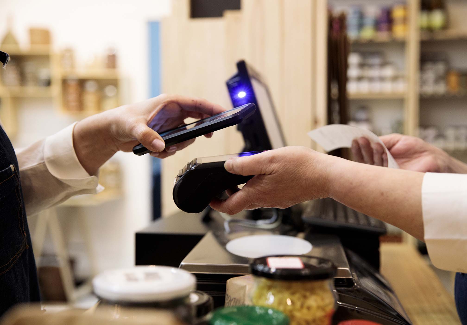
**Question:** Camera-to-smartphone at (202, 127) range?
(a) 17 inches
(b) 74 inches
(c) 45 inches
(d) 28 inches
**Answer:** (d)

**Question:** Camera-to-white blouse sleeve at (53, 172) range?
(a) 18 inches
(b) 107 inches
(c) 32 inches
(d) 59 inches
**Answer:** (c)

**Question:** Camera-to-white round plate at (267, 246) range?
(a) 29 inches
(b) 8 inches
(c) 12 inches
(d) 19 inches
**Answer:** (a)

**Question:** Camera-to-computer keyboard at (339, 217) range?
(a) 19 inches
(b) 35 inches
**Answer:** (b)

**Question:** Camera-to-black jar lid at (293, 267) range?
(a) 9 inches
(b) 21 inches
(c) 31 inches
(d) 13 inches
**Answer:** (b)

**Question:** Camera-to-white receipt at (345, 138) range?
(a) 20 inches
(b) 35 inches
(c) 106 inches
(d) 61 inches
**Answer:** (b)

